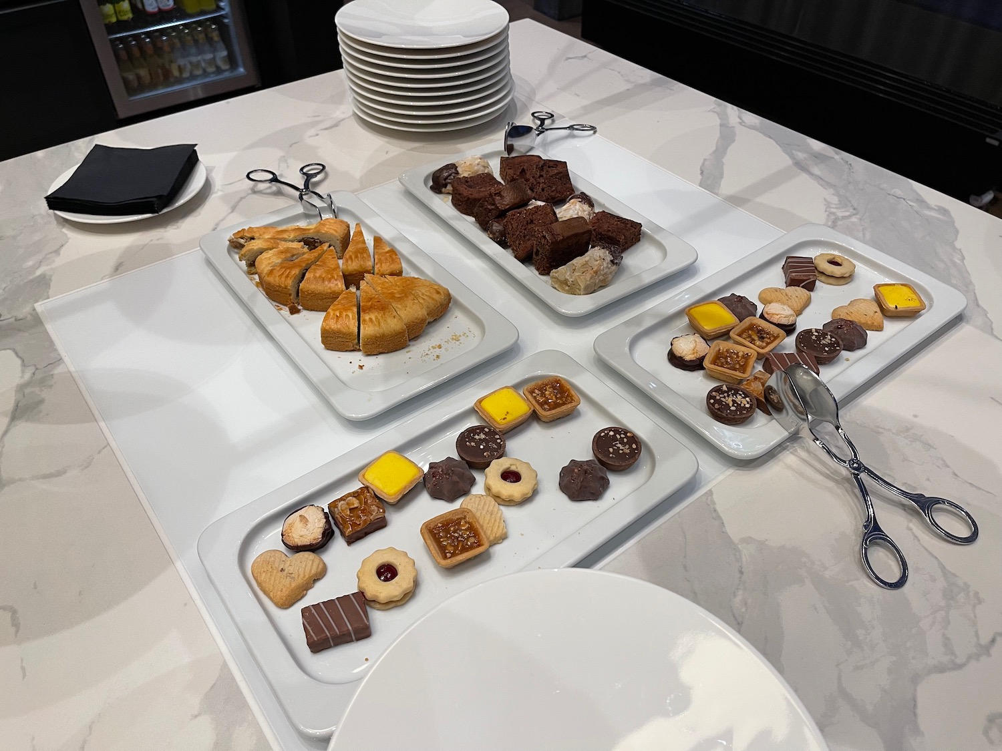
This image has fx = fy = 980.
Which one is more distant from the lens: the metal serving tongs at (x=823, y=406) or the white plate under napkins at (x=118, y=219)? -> The white plate under napkins
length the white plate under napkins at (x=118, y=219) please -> 0.164 m
